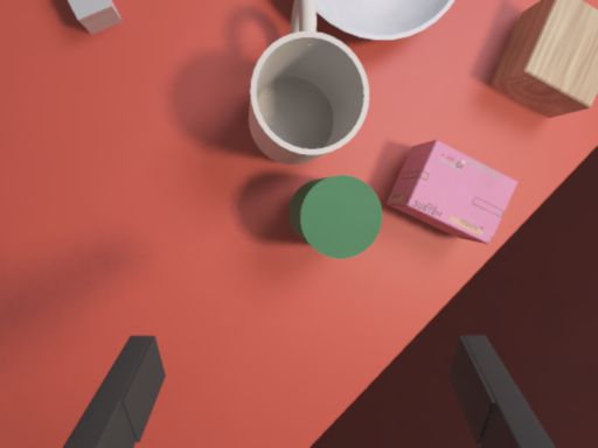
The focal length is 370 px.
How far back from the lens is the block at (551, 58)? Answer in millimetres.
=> approx. 266 millimetres
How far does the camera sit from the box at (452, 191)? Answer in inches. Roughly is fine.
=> approx. 10 inches
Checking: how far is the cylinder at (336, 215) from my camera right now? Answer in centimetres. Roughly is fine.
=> approx. 23 centimetres
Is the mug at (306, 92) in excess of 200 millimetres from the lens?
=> yes
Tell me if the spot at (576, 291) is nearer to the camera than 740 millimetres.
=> yes
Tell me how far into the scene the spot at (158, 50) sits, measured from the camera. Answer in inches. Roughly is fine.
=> approx. 10 inches
